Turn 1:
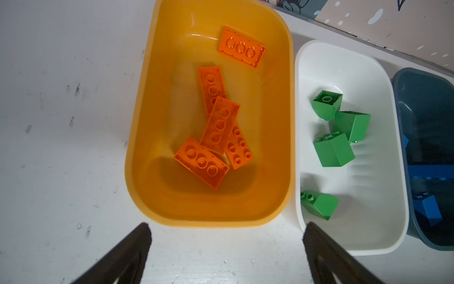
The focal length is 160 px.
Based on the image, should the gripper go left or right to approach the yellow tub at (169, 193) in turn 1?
Left.
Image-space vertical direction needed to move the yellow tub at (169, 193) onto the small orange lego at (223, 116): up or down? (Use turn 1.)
Up.
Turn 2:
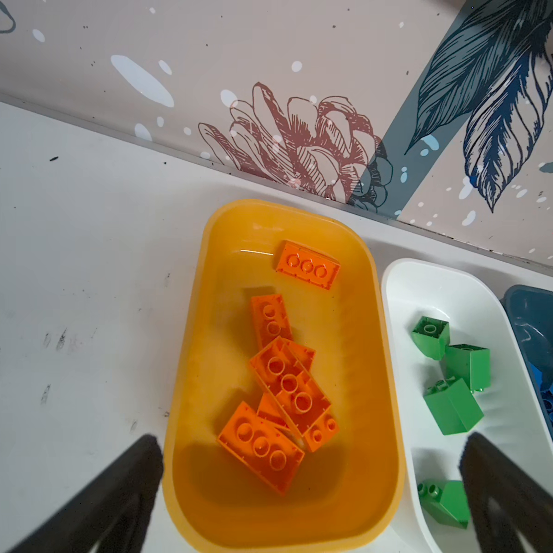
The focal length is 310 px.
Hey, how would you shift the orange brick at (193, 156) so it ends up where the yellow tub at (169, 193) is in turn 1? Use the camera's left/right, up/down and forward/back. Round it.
Left by 3 cm, then down by 4 cm, then back by 1 cm.
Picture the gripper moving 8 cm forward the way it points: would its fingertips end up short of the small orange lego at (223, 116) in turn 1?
Yes.
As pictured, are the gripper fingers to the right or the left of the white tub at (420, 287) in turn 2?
Left.
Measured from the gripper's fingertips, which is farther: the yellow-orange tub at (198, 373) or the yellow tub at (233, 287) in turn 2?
The yellow tub.
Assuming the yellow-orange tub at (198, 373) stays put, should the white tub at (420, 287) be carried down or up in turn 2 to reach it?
Down.
